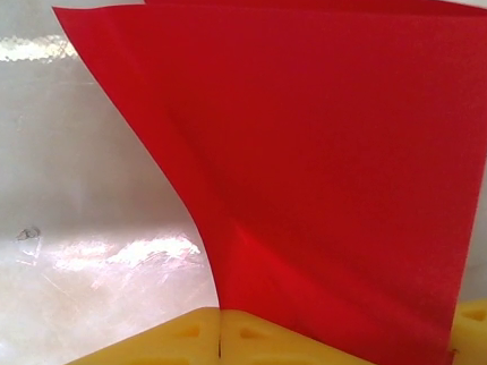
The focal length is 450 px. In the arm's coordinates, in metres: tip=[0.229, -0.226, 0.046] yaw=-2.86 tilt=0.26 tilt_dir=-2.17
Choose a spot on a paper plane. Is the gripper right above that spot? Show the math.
Paper plane: pixel (339, 177)
Where the gripper would land: (197, 254)
Gap right in the picture ≈ 0.027 m
Gap up in the picture ≈ 0.030 m
Picture right, in the arm's axes = (cos(yaw), sin(yaw)) = (cos(-2.86), sin(-2.86)) = (-0.961, -0.278)
Picture up, in the arm's axes = (-sin(yaw), cos(yaw)) = (0.278, -0.961)
Move = gap right × picture right + gap up × picture up = 0.027 × (-0.961, -0.278) + 0.030 × (0.278, -0.961) = (-0.018, -0.036) m
Goal = tip + move = (0.229, -0.226) + (-0.018, -0.036) = (0.211, -0.262) m
Length of the move = √((-0.018)² + (-0.036)²) = 0.040 m
Lined up (within 0.02 m)? 0.040 ≥ 0.02, so no
